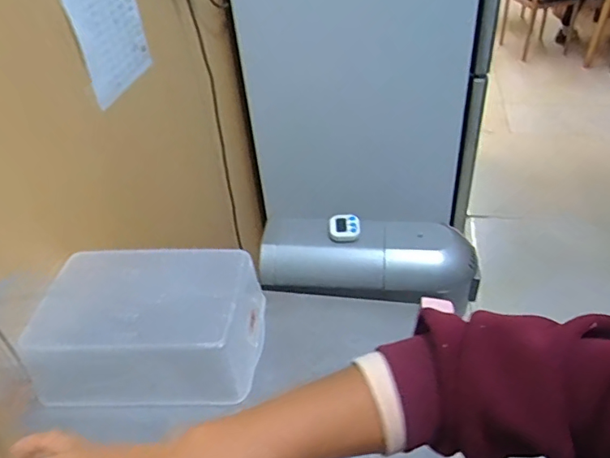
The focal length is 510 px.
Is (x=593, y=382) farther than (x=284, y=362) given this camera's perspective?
No

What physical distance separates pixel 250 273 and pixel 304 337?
13.4 centimetres

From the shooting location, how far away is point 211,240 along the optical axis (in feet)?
4.74

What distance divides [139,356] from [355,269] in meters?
0.47

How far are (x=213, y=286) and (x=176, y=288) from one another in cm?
5.4

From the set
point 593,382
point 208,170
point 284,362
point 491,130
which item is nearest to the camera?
point 593,382

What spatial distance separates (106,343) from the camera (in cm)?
68.2

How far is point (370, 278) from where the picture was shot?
1.01 metres

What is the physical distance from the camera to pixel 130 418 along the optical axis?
0.73 m

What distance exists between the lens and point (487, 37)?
1.27m

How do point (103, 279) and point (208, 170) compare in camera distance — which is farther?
point (208, 170)

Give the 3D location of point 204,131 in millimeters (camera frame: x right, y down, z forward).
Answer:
(-249, -242, 1293)

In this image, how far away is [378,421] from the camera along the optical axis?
13.13 inches

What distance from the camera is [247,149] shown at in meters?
1.53

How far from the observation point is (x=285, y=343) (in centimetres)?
81.1

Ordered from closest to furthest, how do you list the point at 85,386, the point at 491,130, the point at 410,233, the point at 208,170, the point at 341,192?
the point at 85,386 → the point at 410,233 → the point at 208,170 → the point at 341,192 → the point at 491,130

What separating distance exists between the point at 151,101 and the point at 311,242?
1.653ft

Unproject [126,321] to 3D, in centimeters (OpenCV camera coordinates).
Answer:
(-24.1, 12.5, 71.1)

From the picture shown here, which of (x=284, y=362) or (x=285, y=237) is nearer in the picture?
(x=284, y=362)

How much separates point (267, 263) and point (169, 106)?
0.48 meters

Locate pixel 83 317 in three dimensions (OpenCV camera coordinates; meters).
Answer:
(-0.297, 0.120, 0.710)

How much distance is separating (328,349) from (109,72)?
60.2 centimetres

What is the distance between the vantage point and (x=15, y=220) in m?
0.82
